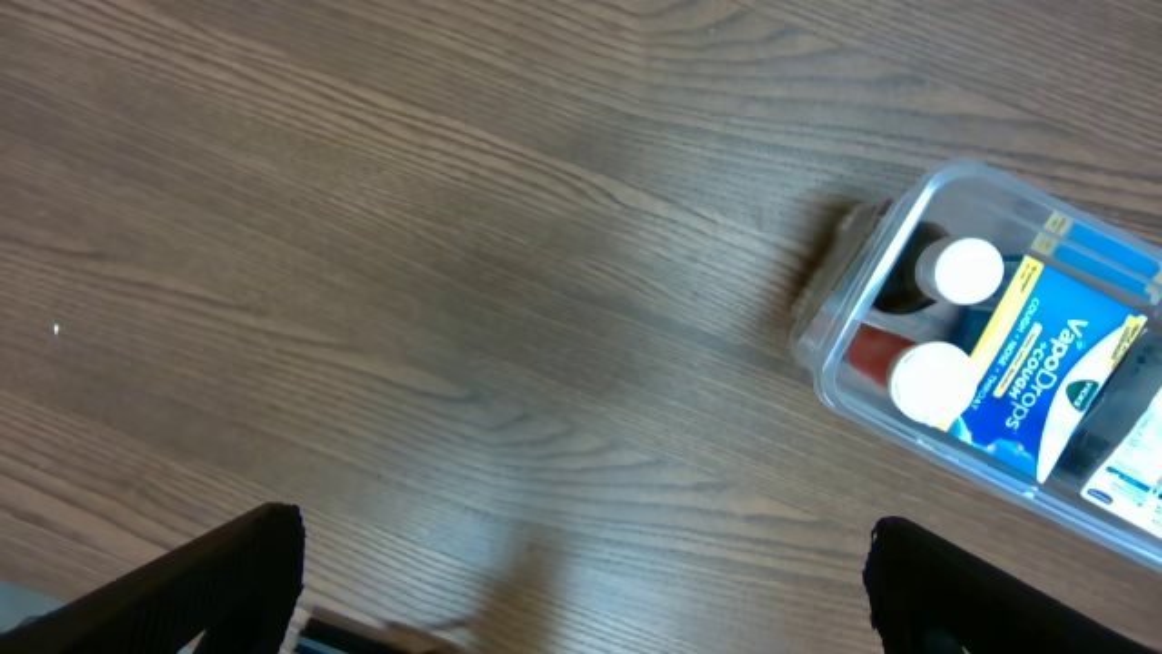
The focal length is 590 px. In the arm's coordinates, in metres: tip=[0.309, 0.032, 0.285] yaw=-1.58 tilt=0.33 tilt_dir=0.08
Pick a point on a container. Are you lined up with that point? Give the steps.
Container: at (970, 202)
Where the gripper would land: (596, 323)
Gap right in the image ≈ 0.187 m
Gap up in the image ≈ 0.073 m
Image right, in the arm's axes = (cos(yaw), sin(yaw)) = (cos(-1.58), sin(-1.58)) = (-0.009, -1.000)
Image up, in the arm's axes = (-sin(yaw), cos(yaw)) = (1.000, -0.009)
Move = gap right × image right + gap up × image up = 0.187 × (-0.009, -1.000) + 0.073 × (1.000, -0.009) = (0.071, -0.188) m
Target = tip + move = (0.309, 0.032) + (0.071, -0.188) = (0.380, -0.156) m
Distance to move = √(0.071² + (-0.188)²) = 0.201 m
Lined up (within 0.02 m)? 0.201 ≥ 0.02, so no
